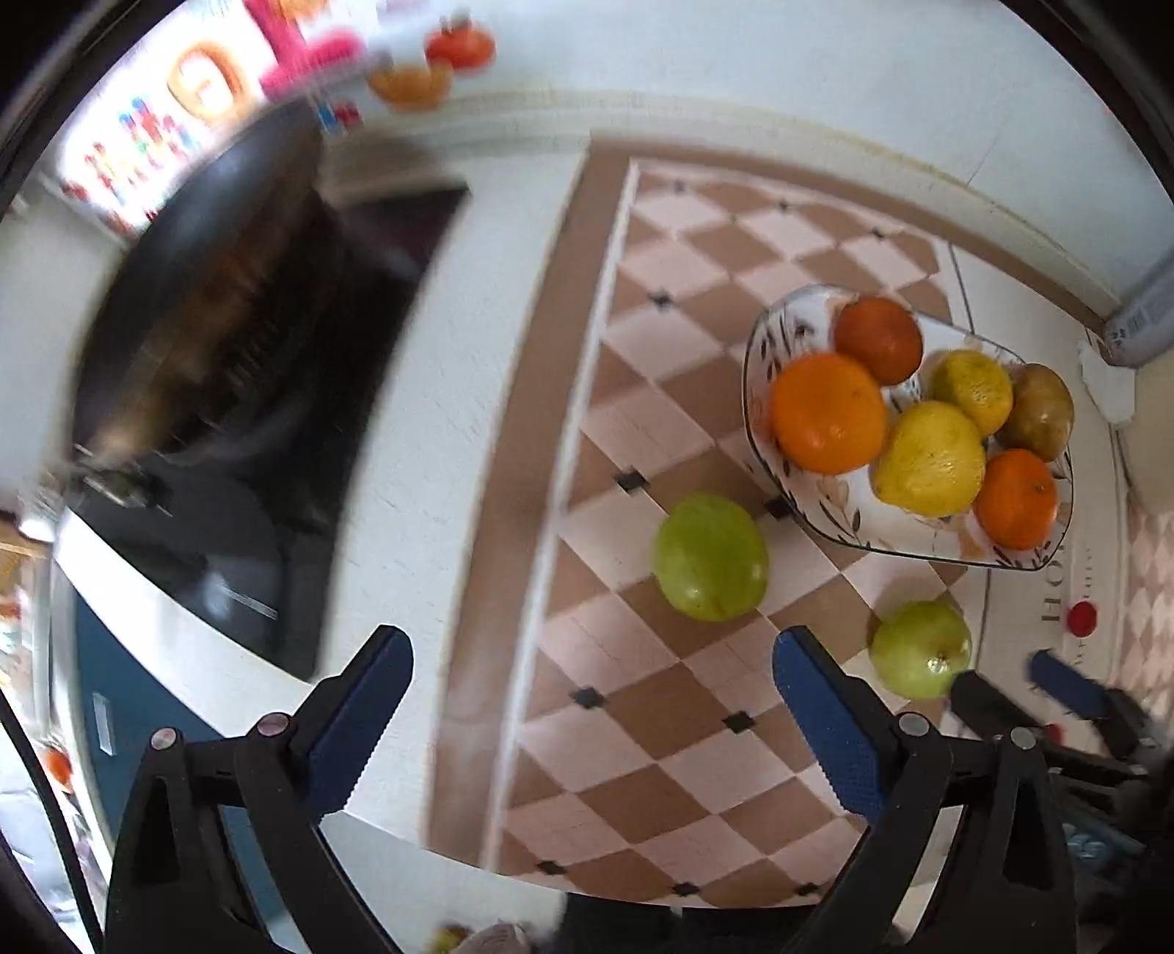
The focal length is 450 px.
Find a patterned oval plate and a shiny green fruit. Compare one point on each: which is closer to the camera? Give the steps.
Patterned oval plate: at (841, 508), depth ≈ 21.9 cm
Shiny green fruit: at (711, 561), depth ≈ 18.9 cm
Depths: 18.9 < 21.9
Closer: shiny green fruit
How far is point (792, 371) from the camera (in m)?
0.200
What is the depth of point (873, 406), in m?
0.183
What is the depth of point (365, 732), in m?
0.080
